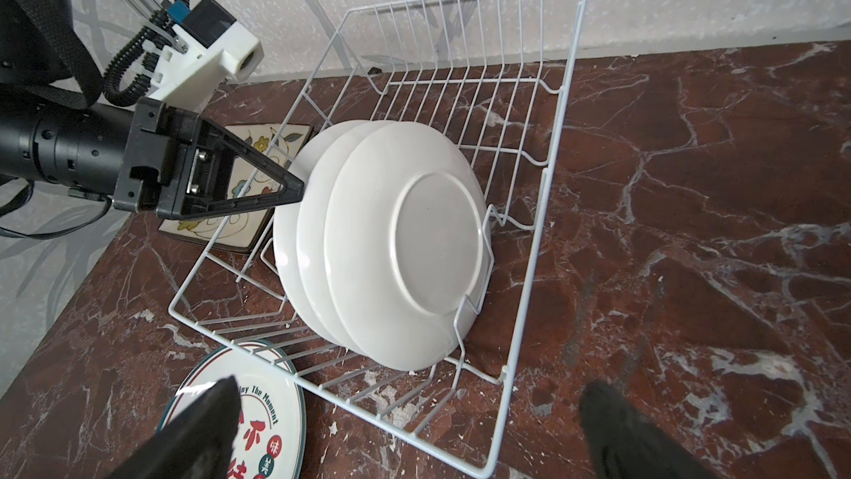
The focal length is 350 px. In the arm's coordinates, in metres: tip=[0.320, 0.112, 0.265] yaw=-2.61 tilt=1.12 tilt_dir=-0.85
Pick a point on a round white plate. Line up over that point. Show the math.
Round white plate: pixel (405, 249)
Spot straight below the gripper: (510, 436)
Error right in the picture ~ -0.042 m
Error up in the picture ~ 0.107 m
Picture right, in the arm's axes = (cos(yaw), sin(yaw)) = (cos(-2.61), sin(-2.61)) = (-0.862, -0.507)
Picture up, in the arm's axes = (-sin(yaw), cos(yaw)) = (0.507, -0.862)
Move = error right * picture right + error up * picture up = -0.042 * (-0.862, -0.507) + 0.107 * (0.507, -0.862) = (0.090, -0.071) m
Goal = tip + move = (0.320, 0.112) + (0.090, -0.071) = (0.410, 0.041) m
Length of the move = sqrt(0.090**2 + (-0.071)**2) = 0.115 m
Already lined up (within 0.02 m)? 0.115 >= 0.02, so no
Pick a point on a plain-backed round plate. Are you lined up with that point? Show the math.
Plain-backed round plate: pixel (286, 213)
Spot straight below the gripper: (510, 436)
Error right in the picture ~ -0.122 m
Error up in the picture ~ 0.131 m
Picture right, in the arm's axes = (cos(yaw), sin(yaw)) = (cos(-2.61), sin(-2.61)) = (-0.862, -0.507)
Picture up, in the arm's axes = (-sin(yaw), cos(yaw)) = (0.507, -0.862)
Move = error right * picture right + error up * picture up = -0.122 * (-0.862, -0.507) + 0.131 * (0.507, -0.862) = (0.172, -0.051) m
Goal = tip + move = (0.320, 0.112) + (0.172, -0.051) = (0.492, 0.061) m
Length of the move = sqrt(0.172**2 + (-0.051)**2) = 0.179 m
Lined up (within 0.02 m)? 0.179 >= 0.02, so no
